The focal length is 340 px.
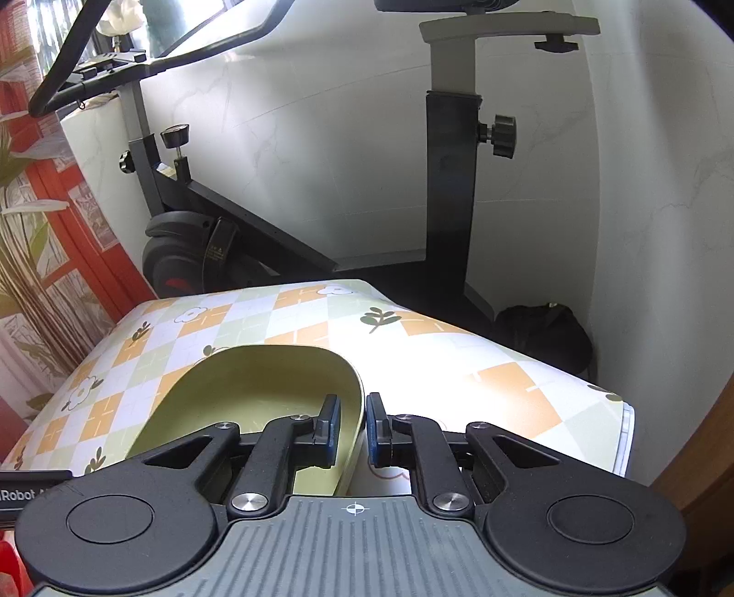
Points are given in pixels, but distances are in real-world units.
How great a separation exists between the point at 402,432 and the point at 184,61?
0.828m

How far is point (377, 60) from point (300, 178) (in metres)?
0.347

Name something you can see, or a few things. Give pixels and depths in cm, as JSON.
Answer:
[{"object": "green plate", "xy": [257, 391], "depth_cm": 20.2}, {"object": "black bag", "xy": [542, 335], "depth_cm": 68.1}, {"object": "exercise bike", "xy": [450, 193], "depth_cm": 39.5}]

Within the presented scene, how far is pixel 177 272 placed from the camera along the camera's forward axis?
0.699 m

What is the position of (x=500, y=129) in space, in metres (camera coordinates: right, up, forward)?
(0.164, 0.211, 0.309)

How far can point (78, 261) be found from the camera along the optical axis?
0.485 m

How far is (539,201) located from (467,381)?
0.592 meters

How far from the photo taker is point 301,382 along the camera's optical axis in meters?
0.192

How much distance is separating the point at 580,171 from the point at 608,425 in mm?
611

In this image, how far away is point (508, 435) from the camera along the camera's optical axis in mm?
82

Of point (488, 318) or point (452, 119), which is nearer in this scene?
point (452, 119)

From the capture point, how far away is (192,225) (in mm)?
589

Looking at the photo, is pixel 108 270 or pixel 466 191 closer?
pixel 466 191

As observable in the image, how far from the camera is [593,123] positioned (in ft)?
1.446

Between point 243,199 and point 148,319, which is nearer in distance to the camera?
point 148,319

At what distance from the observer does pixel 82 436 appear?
0.251 m

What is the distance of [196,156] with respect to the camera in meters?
0.831

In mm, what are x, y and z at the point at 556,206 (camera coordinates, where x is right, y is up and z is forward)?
(419, 234, 583)
